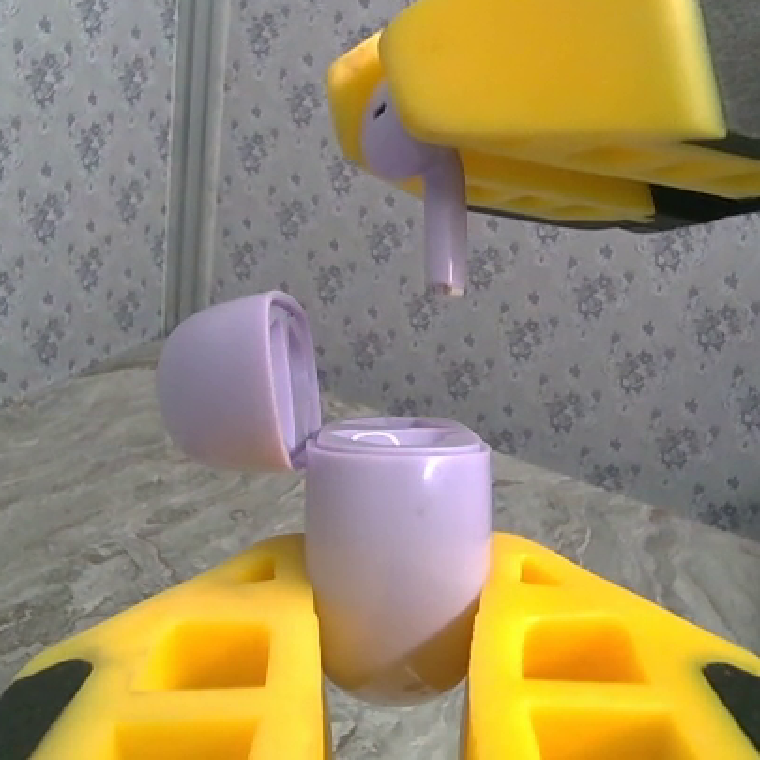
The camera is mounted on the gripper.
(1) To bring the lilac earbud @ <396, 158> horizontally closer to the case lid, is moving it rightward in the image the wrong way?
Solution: yes
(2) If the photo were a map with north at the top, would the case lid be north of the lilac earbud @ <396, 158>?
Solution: no
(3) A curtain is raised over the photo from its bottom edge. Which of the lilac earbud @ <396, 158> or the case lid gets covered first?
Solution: the case lid
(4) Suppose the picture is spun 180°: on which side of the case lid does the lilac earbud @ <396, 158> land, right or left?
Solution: left
